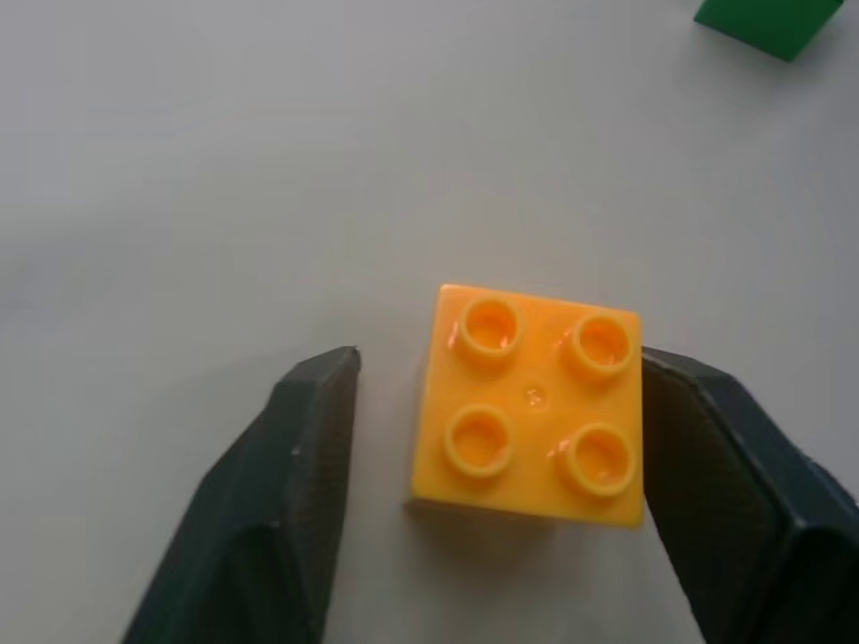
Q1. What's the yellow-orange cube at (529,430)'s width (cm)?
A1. 3.3 cm

